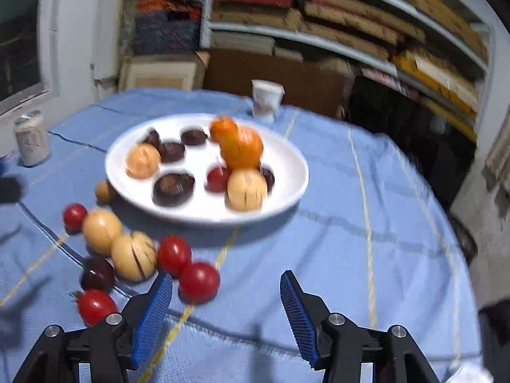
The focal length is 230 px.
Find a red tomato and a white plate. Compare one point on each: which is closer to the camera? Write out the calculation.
Red tomato: pixel (198, 278), depth ≈ 15.9 cm
White plate: pixel (204, 208), depth ≈ 23.7 cm
Depths: 15.9 < 23.7
Closer to the camera: red tomato
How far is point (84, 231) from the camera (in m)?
0.178
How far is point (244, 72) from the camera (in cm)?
112.2
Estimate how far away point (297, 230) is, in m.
0.239
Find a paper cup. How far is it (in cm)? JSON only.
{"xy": [267, 94], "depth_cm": 43.6}
